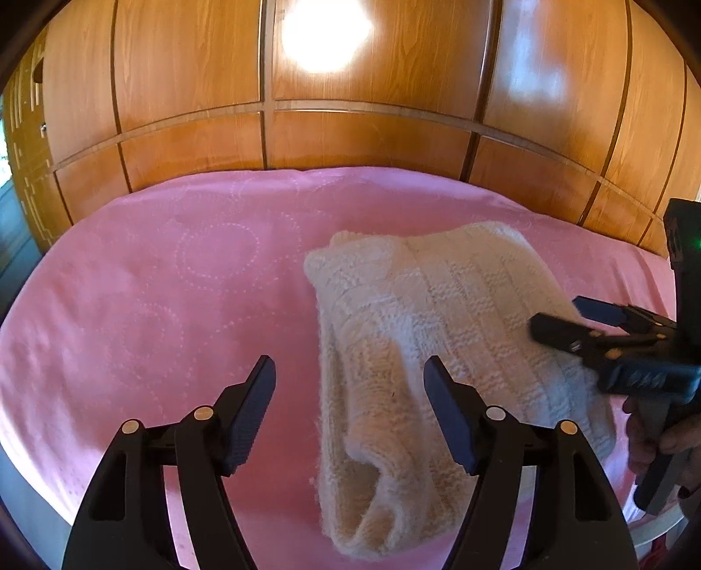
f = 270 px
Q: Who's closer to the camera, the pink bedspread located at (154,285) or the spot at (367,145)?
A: pink bedspread located at (154,285)
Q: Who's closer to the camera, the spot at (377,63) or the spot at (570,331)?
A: spot at (570,331)
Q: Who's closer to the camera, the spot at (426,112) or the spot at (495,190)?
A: spot at (426,112)
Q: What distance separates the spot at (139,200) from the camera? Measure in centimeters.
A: 38.2
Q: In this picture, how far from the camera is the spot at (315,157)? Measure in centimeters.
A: 44.6
